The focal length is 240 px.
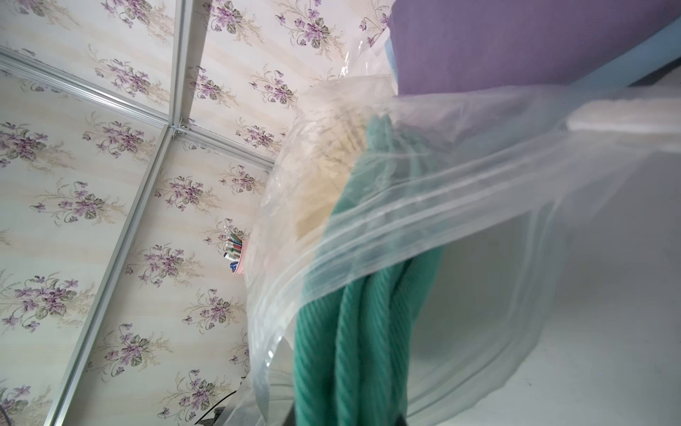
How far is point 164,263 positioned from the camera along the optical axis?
0.725 meters

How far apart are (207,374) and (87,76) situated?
888 millimetres

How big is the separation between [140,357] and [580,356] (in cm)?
88.6

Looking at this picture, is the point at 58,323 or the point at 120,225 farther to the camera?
the point at 120,225

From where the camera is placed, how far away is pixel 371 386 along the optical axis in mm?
67

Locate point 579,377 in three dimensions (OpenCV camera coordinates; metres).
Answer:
(0.171, 0.112, 0.173)

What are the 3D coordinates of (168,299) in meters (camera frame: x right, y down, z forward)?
(-0.516, 0.242, 0.705)

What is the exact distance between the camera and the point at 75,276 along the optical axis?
1.993ft

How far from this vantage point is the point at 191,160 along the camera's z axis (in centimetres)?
85.9

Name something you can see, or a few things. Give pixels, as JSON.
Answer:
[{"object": "teal folds", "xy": [353, 350]}]

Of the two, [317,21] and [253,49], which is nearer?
[317,21]

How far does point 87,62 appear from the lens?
0.667 m

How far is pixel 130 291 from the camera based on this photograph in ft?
2.167

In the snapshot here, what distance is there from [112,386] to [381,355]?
34.38 inches

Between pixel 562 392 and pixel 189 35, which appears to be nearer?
pixel 562 392

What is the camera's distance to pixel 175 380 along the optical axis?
0.660 metres

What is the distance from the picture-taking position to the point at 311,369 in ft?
0.182

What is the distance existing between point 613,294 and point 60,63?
3.892ft
